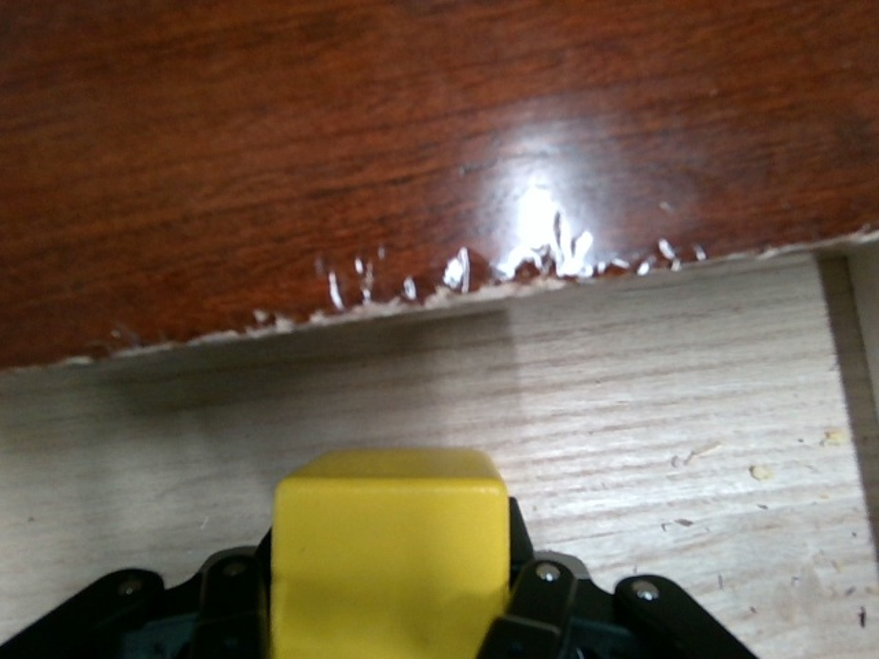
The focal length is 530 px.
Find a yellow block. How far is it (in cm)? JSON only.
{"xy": [392, 538], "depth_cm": 10.9}
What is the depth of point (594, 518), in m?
0.16
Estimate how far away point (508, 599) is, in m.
0.11
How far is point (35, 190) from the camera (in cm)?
8.3
